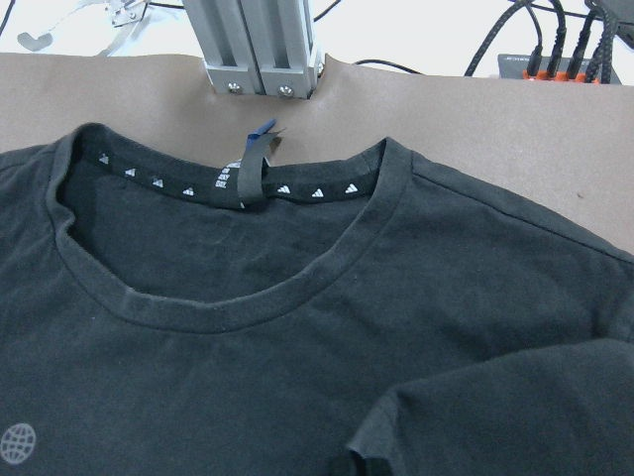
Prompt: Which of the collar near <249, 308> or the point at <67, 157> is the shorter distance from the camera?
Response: the collar near <249, 308>

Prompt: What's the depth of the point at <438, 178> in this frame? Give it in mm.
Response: 249 mm

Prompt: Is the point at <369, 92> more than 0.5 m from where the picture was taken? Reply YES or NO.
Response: NO

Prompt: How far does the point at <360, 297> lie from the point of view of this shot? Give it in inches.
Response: 9.1 in

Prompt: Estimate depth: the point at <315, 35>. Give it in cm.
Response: 27.5 cm

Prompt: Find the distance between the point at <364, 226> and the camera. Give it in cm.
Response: 24.4 cm

